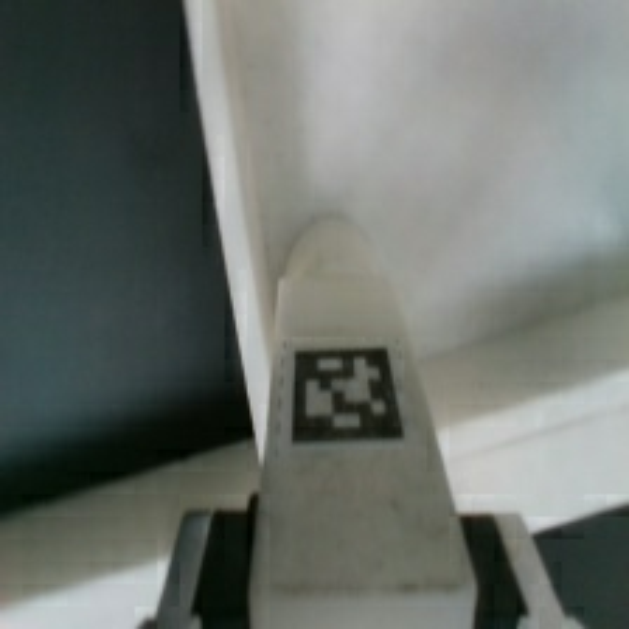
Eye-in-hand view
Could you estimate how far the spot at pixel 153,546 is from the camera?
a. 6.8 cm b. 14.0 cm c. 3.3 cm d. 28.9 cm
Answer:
b
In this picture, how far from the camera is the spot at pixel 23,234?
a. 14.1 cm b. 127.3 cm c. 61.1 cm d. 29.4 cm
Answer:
a
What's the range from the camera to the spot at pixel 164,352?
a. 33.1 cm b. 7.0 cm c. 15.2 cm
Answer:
c
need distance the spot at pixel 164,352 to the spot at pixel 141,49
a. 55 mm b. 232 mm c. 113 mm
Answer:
a
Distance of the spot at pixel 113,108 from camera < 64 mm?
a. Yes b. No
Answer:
b
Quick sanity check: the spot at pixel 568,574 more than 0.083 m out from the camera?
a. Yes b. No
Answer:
a
